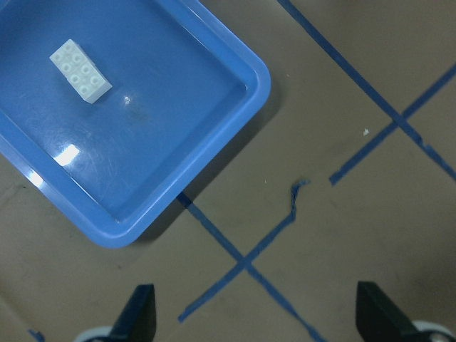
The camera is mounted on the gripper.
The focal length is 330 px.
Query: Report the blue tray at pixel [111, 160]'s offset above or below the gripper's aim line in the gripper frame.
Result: up 4.9 cm
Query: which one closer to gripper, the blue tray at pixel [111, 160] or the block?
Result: the blue tray
